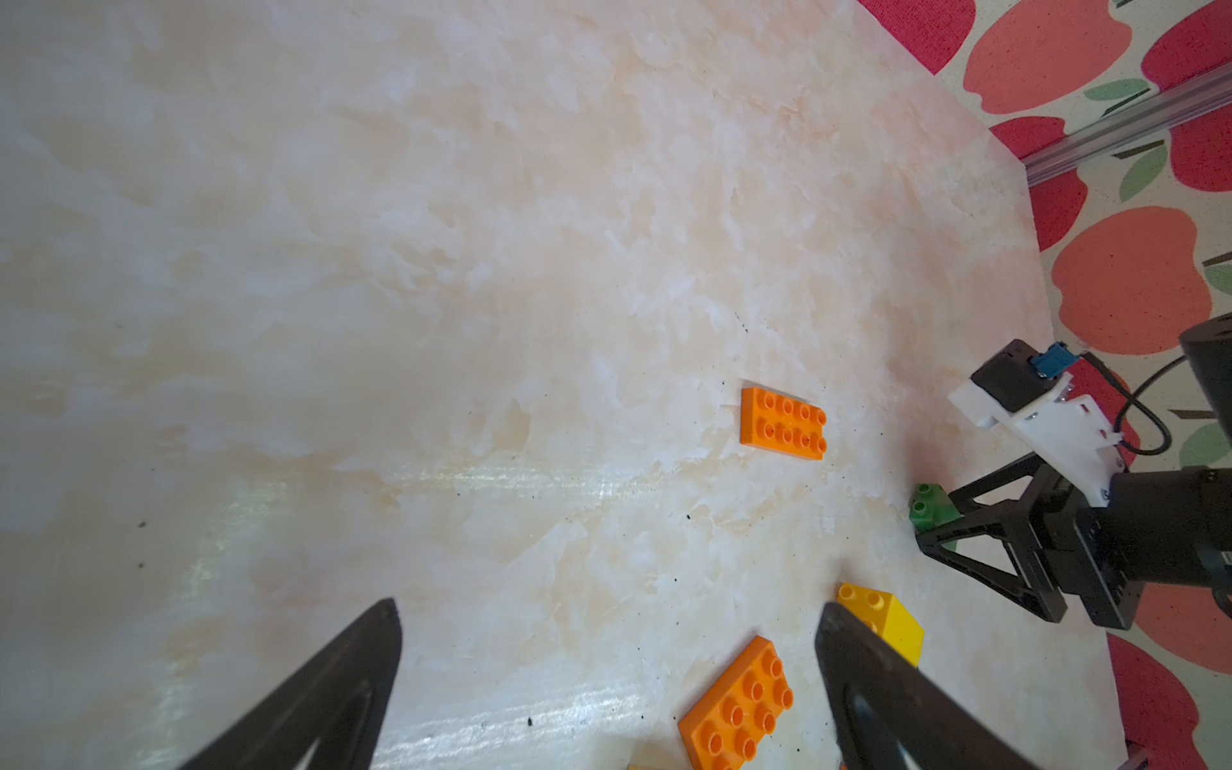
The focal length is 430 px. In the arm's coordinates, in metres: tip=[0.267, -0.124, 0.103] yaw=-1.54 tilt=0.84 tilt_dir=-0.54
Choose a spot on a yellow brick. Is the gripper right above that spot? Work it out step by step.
Yellow brick: at (883, 613)
Spot straight below the gripper: (488, 556)
Offset right in the image ~ 0.222 m
Offset up in the image ~ -0.044 m
Image right, in the arm's axes = (cos(yaw), sin(yaw)) = (cos(-1.54), sin(-1.54)) = (0.031, -1.000)
Image up, in the arm's axes = (-sin(yaw), cos(yaw)) = (1.000, 0.031)
Move = offset right * image right + offset up * image up = 0.222 * (0.031, -1.000) + (-0.044) * (1.000, 0.031) = (-0.037, -0.223) m
Goal = tip + move = (0.267, -0.124) + (-0.037, -0.223) = (0.230, -0.347) m
Length of the move = sqrt((-0.037)**2 + (-0.223)**2) = 0.226 m
Lined up (within 0.02 m)? 0.226 >= 0.02, so no
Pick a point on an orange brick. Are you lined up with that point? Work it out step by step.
Orange brick: at (733, 717)
Spot straight below the gripper: (488, 556)
Offset right in the image ~ 0.116 m
Offset up in the image ~ -0.075 m
Image right, in the arm's axes = (cos(yaw), sin(yaw)) = (cos(-1.54), sin(-1.54)) = (0.031, -1.000)
Image up, in the arm's axes = (-sin(yaw), cos(yaw)) = (1.000, 0.031)
Move = offset right * image right + offset up * image up = 0.116 * (0.031, -1.000) + (-0.075) * (1.000, 0.031) = (-0.071, -0.118) m
Goal = tip + move = (0.267, -0.124) + (-0.071, -0.118) = (0.196, -0.242) m
Length of the move = sqrt((-0.071)**2 + (-0.118)**2) = 0.138 m
Lined up (within 0.02 m)? 0.138 >= 0.02, so no
